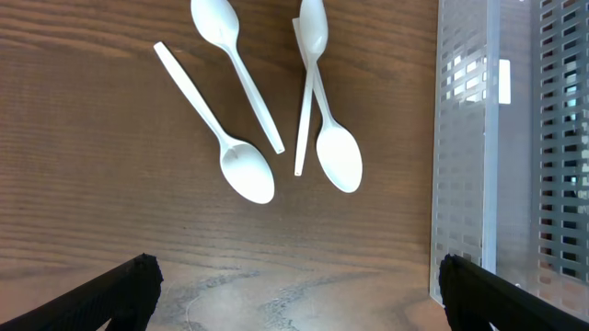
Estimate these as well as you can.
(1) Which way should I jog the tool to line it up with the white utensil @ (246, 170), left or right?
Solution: Left, no doubt.
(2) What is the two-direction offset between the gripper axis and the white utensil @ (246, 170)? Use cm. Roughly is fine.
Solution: Move 4 cm to the left and 4 cm down.
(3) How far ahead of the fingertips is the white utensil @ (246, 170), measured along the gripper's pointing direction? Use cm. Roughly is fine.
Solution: The white utensil @ (246, 170) is 16 cm ahead.
